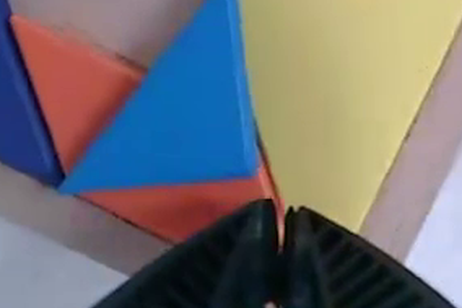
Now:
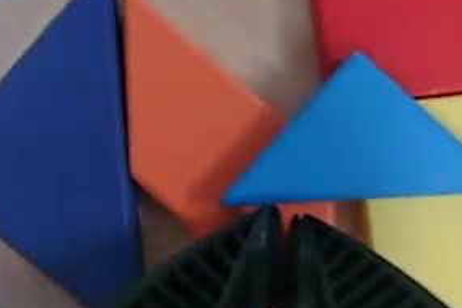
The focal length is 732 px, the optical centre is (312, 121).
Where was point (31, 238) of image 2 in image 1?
out of view
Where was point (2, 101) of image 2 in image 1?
out of view
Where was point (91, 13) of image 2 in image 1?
out of view
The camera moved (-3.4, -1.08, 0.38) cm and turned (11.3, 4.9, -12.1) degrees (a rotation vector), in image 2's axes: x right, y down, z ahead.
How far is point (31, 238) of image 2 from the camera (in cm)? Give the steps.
In image 1: out of view, so can't triangulate
Depth by eye ≈ 12.6 cm
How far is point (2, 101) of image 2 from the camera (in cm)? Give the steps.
In image 1: out of view, so can't triangulate
Depth by eye ≈ 13.0 cm
